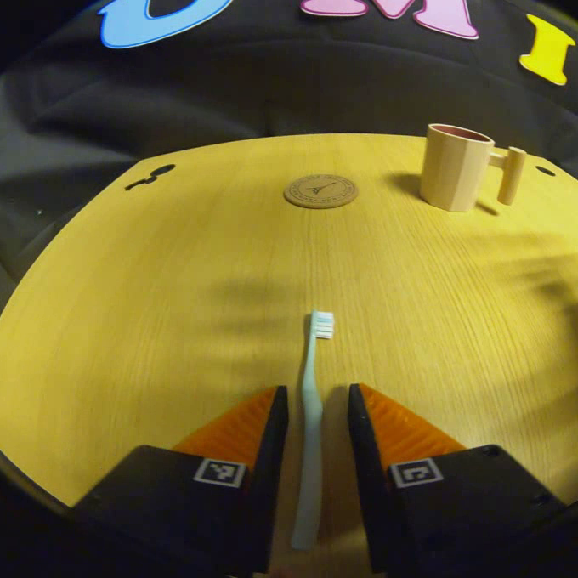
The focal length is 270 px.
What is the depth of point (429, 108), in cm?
43.8
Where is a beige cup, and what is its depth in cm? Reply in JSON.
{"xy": [456, 168], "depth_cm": 23.7}
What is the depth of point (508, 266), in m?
0.211
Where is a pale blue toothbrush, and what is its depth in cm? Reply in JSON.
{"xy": [310, 408], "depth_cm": 13.2}
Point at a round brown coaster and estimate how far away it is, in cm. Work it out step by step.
Position in the image: (320, 191)
Endpoints: (283, 192), (358, 192)
Apparent size = 358 − 283 = 75 px
Physical size ≈ 9.2 cm
Depth = focal length × physical size / apparent size = 270 × 9.2 / 75 = 33.1 cm
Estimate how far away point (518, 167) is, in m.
0.214
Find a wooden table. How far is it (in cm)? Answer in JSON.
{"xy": [133, 306], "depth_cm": 19.6}
